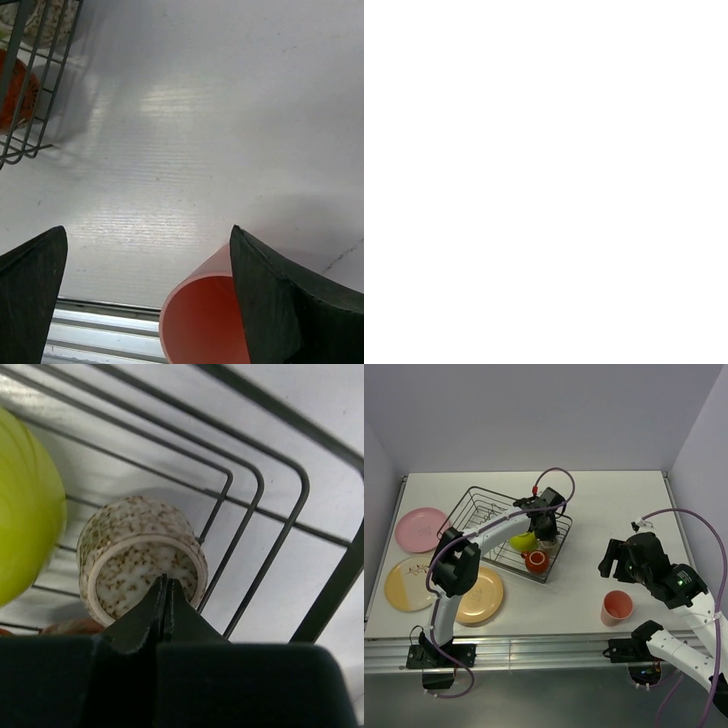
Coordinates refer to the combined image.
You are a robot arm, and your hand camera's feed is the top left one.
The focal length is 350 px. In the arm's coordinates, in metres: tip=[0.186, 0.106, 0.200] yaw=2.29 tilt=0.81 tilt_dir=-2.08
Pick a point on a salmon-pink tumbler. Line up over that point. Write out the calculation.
Salmon-pink tumbler: pixel (214, 336)
Going straight down, the gripper lands at: (222, 189)
Gap right in the image ~ 0.010 m, after correcting for the viewing angle (in raw pixels, the point is left of the landing spot)
Gap up in the image ~ -0.104 m
Image right, in the arm's axes = (cos(yaw), sin(yaw)) = (cos(2.29), sin(2.29)) = (-0.659, 0.752)
Image up, in the arm's axes = (-sin(yaw), cos(yaw)) = (-0.752, -0.659)
Move = gap right * image right + gap up * image up = 0.010 * (-0.659, 0.752) + (-0.104) * (-0.752, -0.659) = (0.072, 0.076) m
New position = tip + move = (0.186, 0.106) + (0.072, 0.076) = (0.258, 0.182) m
Distance to move = sqrt(0.072**2 + 0.076**2) = 0.105 m
Lined up before the move (within 0.02 m)? 0.105 >= 0.02, so no
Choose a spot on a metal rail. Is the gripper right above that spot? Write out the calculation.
Metal rail: pixel (99, 336)
Going straight down, the gripper lands at: (222, 189)
Gap right in the image ~ -0.134 m
Gap up in the image ~ -0.173 m
Image right, in the arm's axes = (cos(yaw), sin(yaw)) = (cos(2.29), sin(2.29)) = (-0.659, 0.752)
Image up, in the arm's axes = (-sin(yaw), cos(yaw)) = (-0.752, -0.659)
Move = gap right * image right + gap up * image up = -0.134 * (-0.659, 0.752) + (-0.173) * (-0.752, -0.659) = (0.218, 0.013) m
New position = tip + move = (0.186, 0.106) + (0.218, 0.013) = (0.404, 0.119) m
Distance to move = sqrt(0.218**2 + 0.013**2) = 0.218 m
Lined up (within 0.02 m)? 0.218 >= 0.02, so no
